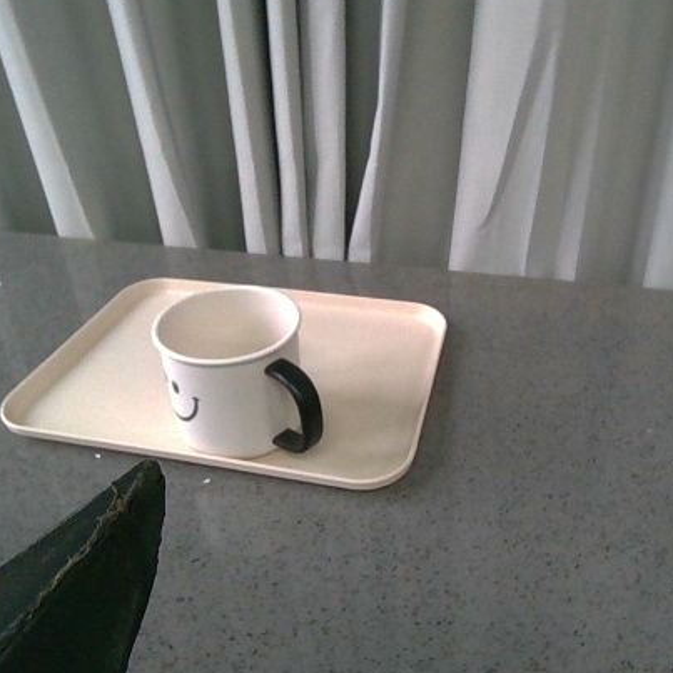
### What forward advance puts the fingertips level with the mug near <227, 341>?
32.4 cm

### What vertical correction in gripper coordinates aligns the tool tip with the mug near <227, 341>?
16.8 cm down

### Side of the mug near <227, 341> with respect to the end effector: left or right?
left

